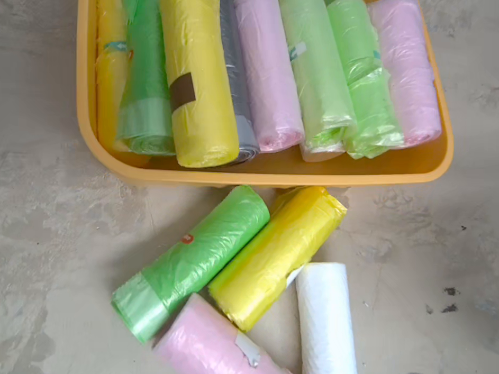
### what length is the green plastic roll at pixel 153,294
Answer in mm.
Estimated 143 millimeters.

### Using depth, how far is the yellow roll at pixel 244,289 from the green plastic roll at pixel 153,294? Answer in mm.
Estimated: 72 millimeters.

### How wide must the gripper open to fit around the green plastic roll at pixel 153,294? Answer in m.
Somewhere near 0.039 meters.

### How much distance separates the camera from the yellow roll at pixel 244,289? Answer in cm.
Around 28.7 centimeters.

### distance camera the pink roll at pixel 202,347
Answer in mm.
About 260 millimeters.

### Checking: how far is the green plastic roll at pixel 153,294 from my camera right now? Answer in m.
Roughly 0.271 meters.

